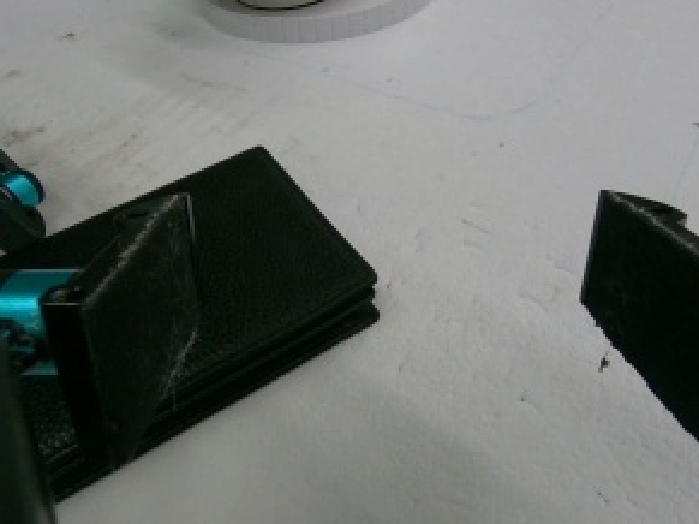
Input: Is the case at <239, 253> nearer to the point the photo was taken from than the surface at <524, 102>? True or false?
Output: true
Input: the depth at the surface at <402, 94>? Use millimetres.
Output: 267 mm
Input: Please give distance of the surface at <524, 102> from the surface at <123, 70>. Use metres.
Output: 0.230 m
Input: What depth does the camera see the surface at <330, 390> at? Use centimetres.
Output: 16.2 cm
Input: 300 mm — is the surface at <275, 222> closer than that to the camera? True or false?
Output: true
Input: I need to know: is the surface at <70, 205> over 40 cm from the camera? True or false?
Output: false
